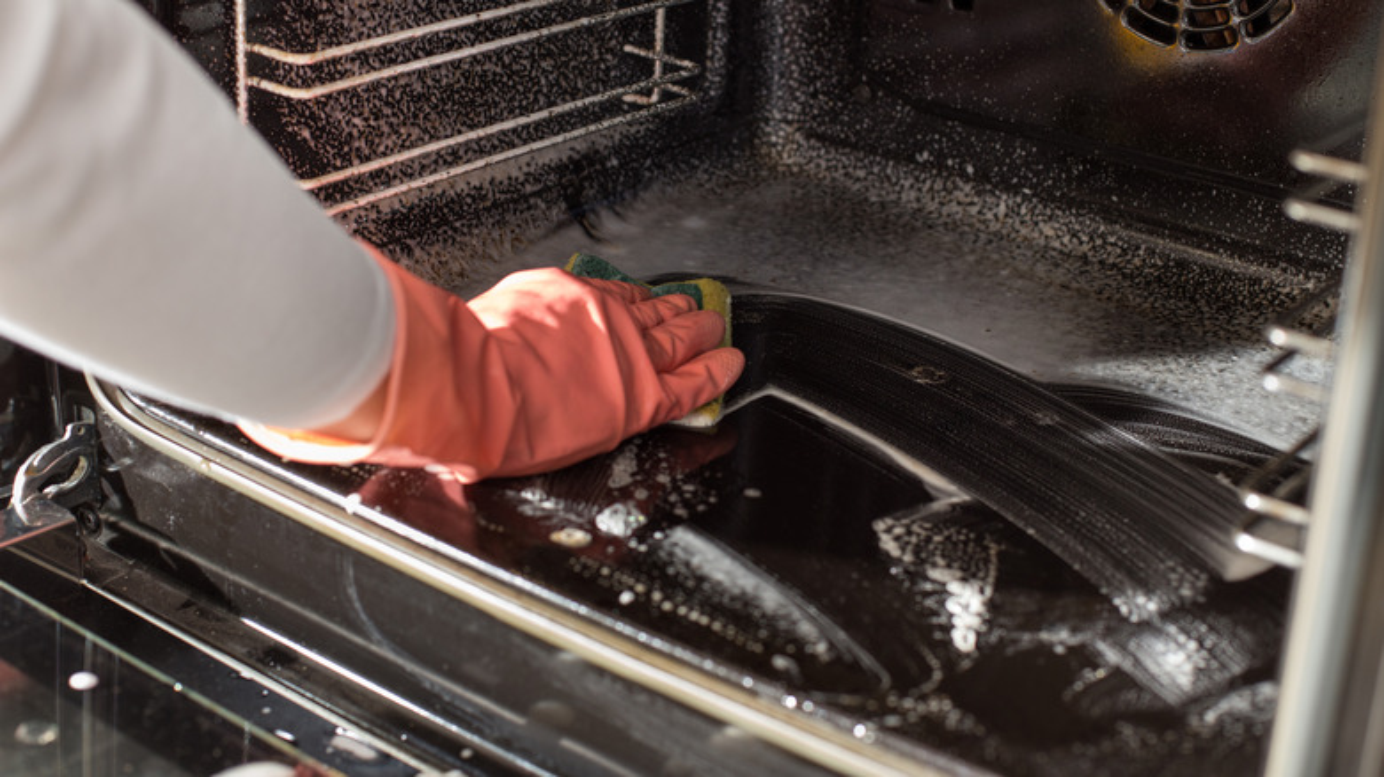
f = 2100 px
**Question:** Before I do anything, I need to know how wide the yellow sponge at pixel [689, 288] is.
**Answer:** 3.1 inches.

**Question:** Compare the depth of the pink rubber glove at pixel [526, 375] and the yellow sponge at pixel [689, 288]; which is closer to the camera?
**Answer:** The pink rubber glove.

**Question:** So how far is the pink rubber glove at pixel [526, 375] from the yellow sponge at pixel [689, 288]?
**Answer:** 7.5 inches.

